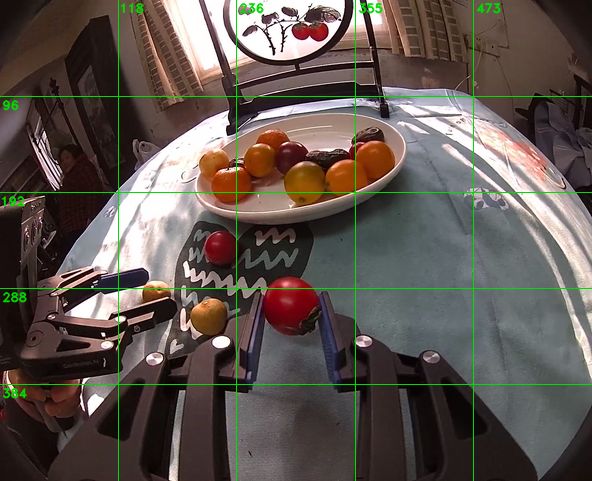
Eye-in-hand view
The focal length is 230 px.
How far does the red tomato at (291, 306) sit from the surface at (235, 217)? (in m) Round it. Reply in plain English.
That's roughly 0.11 meters.
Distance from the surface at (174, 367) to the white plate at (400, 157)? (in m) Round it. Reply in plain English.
Just about 0.24 meters.
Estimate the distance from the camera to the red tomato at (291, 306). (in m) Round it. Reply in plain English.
0.10 meters from the camera.
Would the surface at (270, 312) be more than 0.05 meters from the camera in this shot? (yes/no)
Yes.
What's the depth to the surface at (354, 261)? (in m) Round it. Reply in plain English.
Its depth is about 0.17 meters.
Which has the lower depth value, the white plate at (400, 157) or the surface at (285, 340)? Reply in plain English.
The surface at (285, 340) is the nearer one.
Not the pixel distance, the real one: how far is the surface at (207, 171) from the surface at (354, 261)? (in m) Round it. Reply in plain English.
Approximately 0.20 meters.
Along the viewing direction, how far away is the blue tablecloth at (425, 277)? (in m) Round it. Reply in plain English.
The blue tablecloth at (425, 277) sits about 0.14 meters away.
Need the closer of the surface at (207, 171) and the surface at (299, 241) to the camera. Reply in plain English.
That would be the surface at (299, 241).
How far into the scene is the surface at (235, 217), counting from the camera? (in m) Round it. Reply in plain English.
It's 0.19 meters away.
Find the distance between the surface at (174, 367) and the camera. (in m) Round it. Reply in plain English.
That's 0.07 meters.
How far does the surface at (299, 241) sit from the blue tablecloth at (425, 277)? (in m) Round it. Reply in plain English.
Around 0.10 meters.
